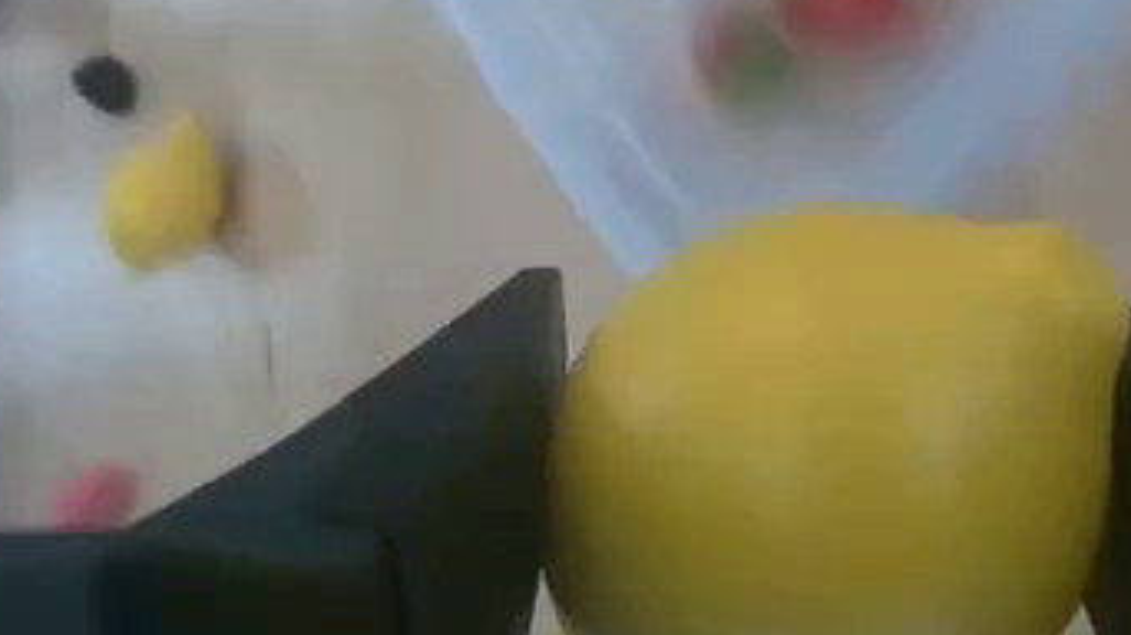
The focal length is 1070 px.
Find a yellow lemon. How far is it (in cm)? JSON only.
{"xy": [835, 438], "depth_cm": 7.7}
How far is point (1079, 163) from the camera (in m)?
0.253
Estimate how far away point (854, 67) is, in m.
0.289
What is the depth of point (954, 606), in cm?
7.8
